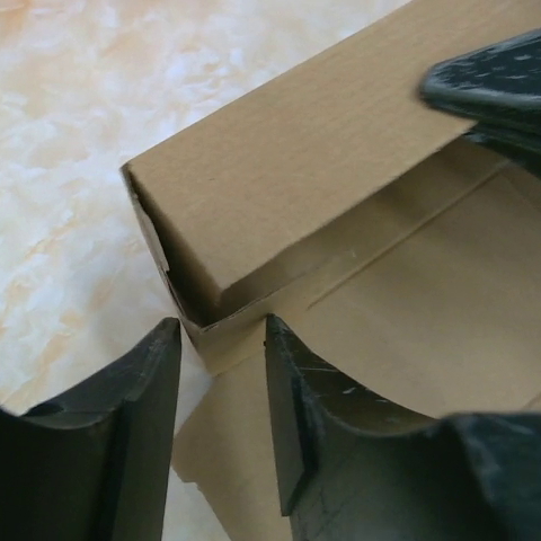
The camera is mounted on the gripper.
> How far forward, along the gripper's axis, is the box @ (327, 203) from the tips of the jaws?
1.0 cm.
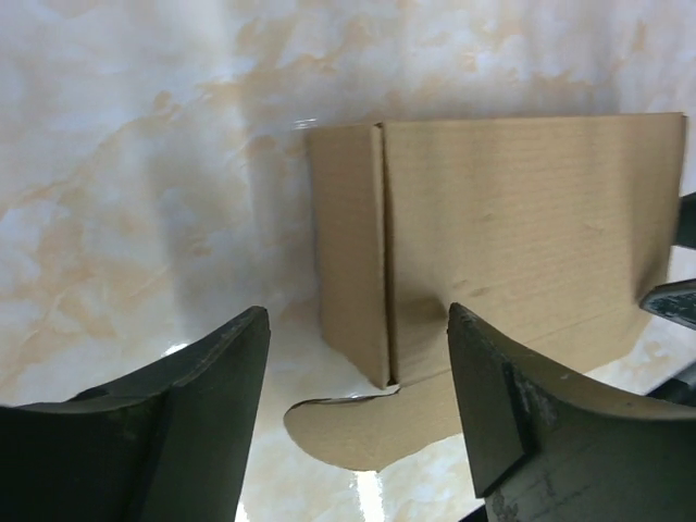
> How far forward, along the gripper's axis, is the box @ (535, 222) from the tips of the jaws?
3.7 cm.
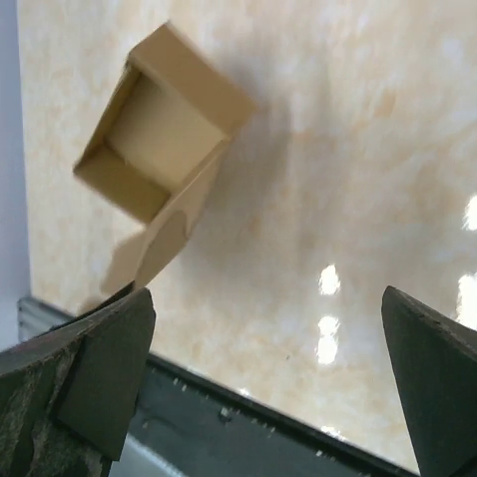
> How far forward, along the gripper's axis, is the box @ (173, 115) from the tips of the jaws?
23.7 cm.
